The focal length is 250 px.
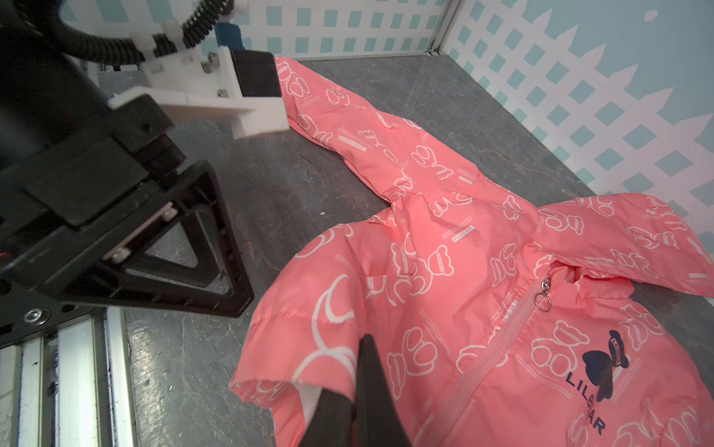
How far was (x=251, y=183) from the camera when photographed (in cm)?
30.7

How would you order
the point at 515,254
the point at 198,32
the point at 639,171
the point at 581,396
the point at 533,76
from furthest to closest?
the point at 533,76, the point at 639,171, the point at 515,254, the point at 581,396, the point at 198,32

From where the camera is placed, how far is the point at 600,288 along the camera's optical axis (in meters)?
0.33

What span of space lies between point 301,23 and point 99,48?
498 millimetres

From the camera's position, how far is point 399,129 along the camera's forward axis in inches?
15.53

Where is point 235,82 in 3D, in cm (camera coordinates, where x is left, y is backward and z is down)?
(6.7, -14.4, -7.3)

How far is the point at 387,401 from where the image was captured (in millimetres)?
66

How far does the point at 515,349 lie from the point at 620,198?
1.280ft

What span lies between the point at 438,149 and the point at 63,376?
18.03 inches

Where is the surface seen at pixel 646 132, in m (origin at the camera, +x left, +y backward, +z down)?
(-0.515, -0.435, -0.140)

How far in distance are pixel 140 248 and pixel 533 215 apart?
0.45 m

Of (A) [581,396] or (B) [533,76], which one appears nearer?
(A) [581,396]

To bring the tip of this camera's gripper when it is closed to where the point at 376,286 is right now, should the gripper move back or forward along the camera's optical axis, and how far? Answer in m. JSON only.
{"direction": "forward", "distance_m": 0.147}

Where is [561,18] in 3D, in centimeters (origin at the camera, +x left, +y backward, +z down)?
(-41.2, -48.8, -36.4)

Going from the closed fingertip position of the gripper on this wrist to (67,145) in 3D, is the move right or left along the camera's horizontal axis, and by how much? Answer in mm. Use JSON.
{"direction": "left", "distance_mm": 92}

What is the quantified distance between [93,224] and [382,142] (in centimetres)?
33.0

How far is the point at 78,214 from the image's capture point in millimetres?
82

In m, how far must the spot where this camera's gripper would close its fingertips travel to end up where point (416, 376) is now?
0.18

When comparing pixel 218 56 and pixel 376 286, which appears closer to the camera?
pixel 218 56

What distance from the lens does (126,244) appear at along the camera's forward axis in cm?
9.6

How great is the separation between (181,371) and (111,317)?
0.07 metres

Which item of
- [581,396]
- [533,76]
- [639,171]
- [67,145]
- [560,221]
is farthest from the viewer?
[533,76]

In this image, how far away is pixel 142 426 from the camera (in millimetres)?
179

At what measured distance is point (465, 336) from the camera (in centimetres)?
26.5

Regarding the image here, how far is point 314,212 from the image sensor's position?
308mm

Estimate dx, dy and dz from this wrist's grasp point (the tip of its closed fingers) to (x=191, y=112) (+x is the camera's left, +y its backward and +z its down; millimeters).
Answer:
(82, -32, -101)
